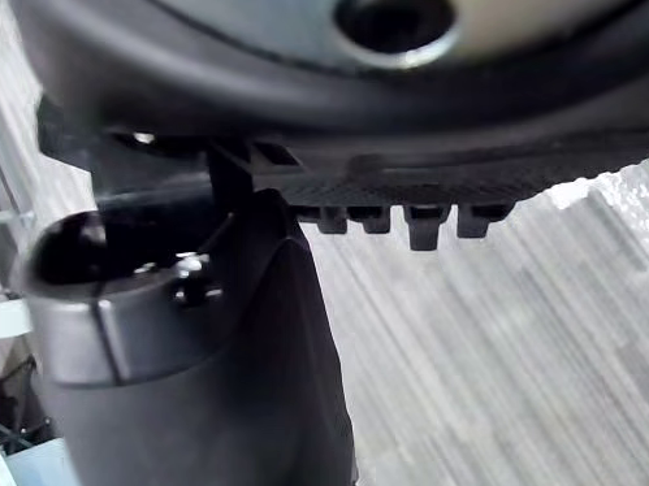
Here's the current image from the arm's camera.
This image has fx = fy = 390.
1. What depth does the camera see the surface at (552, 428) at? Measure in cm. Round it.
68
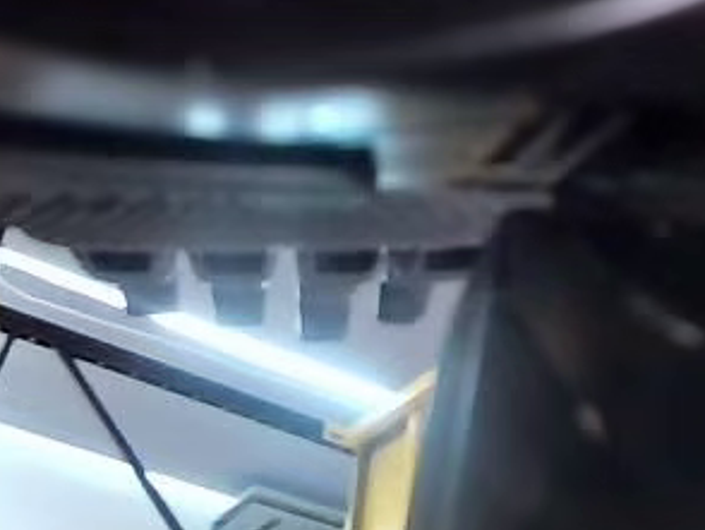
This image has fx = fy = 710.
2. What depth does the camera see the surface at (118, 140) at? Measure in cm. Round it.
6
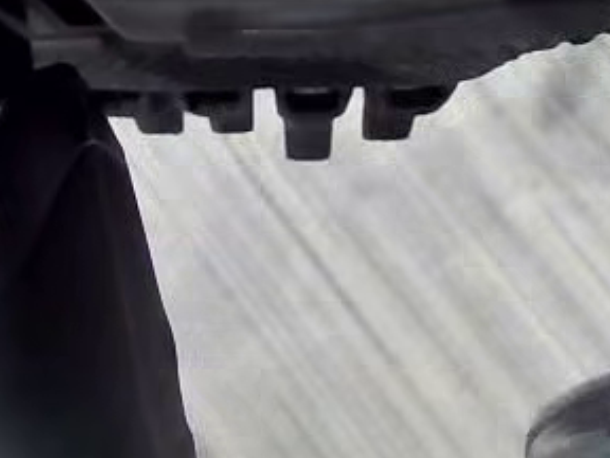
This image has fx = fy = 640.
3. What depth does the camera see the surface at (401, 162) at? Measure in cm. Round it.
62
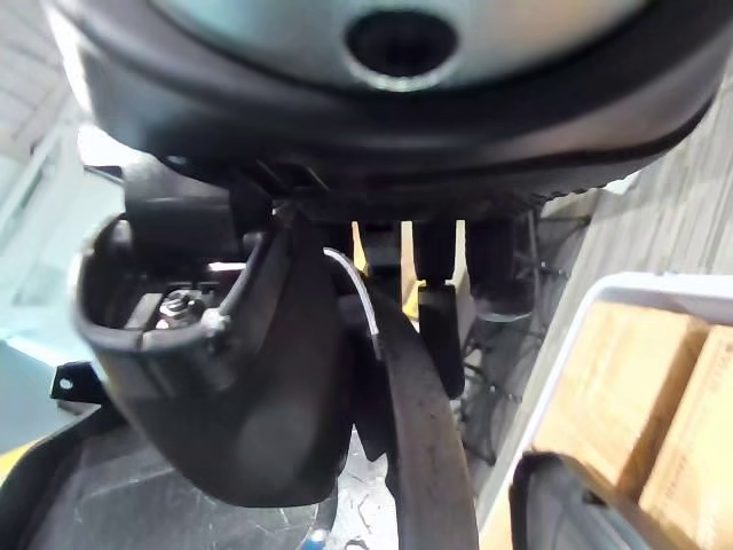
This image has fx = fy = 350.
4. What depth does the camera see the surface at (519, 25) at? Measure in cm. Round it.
4
